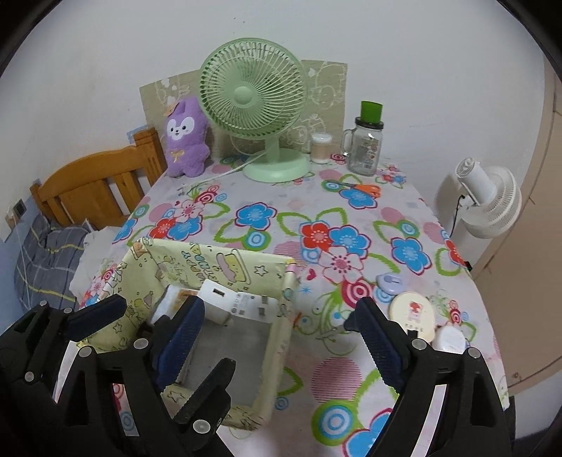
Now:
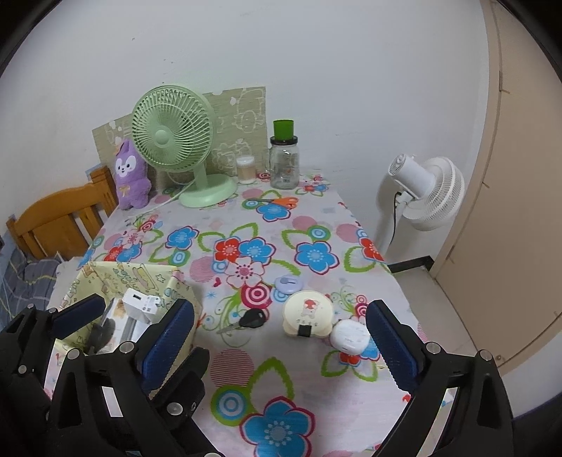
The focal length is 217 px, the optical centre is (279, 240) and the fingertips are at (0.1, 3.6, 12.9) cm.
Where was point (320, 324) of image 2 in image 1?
[425, 330]
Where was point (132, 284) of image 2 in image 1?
[208, 274]
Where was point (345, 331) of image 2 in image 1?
[449, 338]
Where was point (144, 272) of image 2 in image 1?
[237, 261]
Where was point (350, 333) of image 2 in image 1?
[453, 341]
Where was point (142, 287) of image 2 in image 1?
[223, 278]
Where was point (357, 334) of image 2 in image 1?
[458, 341]
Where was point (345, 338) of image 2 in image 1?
[449, 345]
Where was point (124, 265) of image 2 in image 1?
[201, 248]
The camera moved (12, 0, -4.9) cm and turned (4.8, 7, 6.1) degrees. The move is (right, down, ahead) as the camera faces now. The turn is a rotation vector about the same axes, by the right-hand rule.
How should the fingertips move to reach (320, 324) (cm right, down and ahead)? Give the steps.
Same point in image 1: (425, 330)
Lens distortion: too large to triangulate
Depth: about 28.2 cm
Right of the camera: about 5.8 cm
Down from the camera: about 11.7 cm
Offset = (right, down, depth) - fingertips = (5.8, 11.7, 28.2) - (0.1, 3.6, 12.9) = (5.7, 8.1, 15.3) cm
If I closed now, would that point be between the fingertips? no
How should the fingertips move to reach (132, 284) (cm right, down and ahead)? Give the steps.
Same point in image 1: (208, 274)
Lens distortion: too large to triangulate
Depth: about 27.2 cm
Right of the camera: about -22.5 cm
Down from the camera: about 6.8 cm
Offset = (right, down, depth) - fingertips = (-22.5, 6.8, 27.2) - (0.1, 3.6, 12.9) = (-22.6, 3.2, 14.3) cm
If I closed now, would that point be between the fingertips? no
